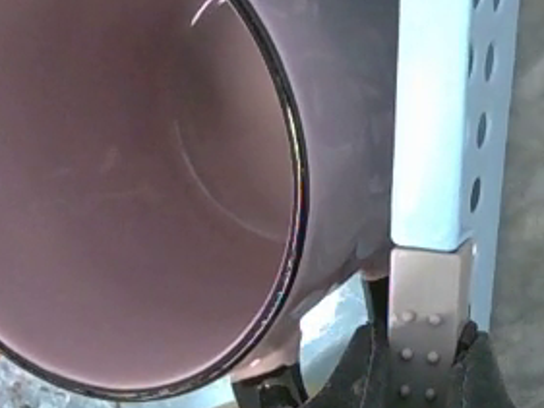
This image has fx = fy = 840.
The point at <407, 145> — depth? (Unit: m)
about 0.12m

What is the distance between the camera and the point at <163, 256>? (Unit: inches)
about 8in

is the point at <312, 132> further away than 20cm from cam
no

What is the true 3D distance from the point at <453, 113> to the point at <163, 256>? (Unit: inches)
about 4in

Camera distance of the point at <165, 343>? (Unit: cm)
about 17cm

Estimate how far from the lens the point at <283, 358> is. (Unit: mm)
about 155mm

